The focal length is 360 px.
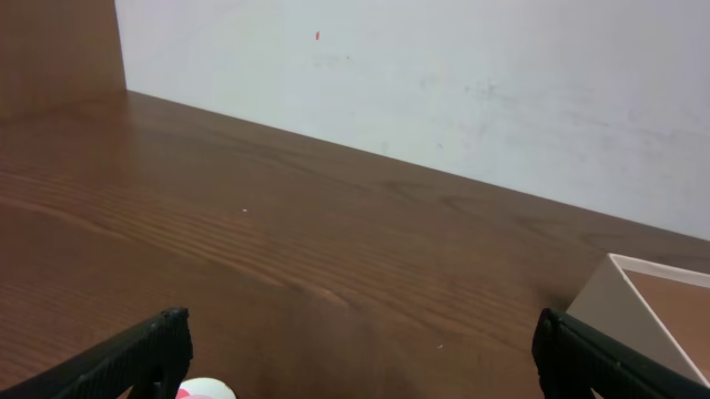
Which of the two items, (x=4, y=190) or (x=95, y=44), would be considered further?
(x=95, y=44)

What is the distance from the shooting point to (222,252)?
1.152 feet

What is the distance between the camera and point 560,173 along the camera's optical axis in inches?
22.17

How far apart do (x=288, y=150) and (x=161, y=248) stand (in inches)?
10.95

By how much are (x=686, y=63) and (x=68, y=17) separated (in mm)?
865

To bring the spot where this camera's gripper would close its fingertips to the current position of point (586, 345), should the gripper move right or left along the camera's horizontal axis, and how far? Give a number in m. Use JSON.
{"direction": "right", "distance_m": 0.047}

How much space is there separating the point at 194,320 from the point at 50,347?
9.0cm

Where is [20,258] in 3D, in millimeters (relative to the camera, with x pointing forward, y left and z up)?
(299, 283, -49)

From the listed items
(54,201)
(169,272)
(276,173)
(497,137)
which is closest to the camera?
(169,272)

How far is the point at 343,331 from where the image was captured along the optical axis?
0.30 metres

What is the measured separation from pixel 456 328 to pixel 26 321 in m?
0.33

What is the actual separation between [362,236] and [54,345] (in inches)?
10.99

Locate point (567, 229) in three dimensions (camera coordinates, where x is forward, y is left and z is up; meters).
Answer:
(0.523, -0.307, -0.043)

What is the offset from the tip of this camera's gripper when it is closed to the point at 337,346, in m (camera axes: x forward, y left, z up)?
(0.191, 0.015, -0.083)

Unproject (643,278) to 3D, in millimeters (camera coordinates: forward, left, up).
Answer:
(288, -232, -63)

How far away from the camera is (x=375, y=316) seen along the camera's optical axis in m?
0.32

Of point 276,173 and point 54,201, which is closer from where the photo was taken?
point 54,201

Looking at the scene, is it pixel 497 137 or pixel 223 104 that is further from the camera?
pixel 223 104

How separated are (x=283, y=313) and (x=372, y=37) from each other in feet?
1.33

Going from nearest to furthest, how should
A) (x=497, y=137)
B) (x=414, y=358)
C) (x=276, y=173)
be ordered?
(x=414, y=358) → (x=276, y=173) → (x=497, y=137)

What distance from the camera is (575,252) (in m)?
0.48

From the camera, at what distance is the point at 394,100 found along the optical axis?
0.56 meters

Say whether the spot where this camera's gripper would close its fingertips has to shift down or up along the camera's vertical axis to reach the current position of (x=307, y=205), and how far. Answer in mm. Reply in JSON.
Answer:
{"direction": "up", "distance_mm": 27}

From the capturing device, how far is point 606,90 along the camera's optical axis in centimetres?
49.3

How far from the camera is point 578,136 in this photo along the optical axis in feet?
1.74

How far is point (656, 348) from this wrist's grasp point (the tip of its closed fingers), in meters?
0.23

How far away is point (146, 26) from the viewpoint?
594mm
